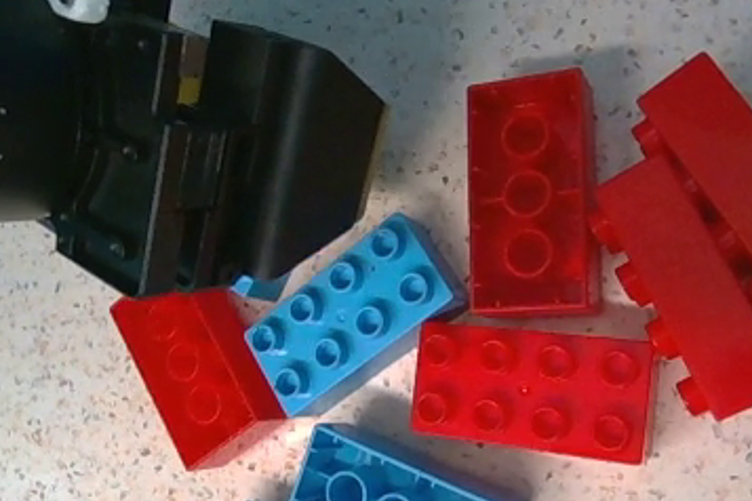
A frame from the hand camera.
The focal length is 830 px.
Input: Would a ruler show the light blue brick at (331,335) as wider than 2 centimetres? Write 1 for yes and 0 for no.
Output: 1
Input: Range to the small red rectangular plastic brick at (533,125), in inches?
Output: 9 inches
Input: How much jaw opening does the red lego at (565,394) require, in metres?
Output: 0.03 metres
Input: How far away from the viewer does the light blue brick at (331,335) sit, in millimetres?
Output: 247 millimetres
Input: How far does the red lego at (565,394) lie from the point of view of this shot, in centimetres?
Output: 22 centimetres
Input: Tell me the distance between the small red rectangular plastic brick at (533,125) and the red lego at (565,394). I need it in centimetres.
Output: 7 centimetres
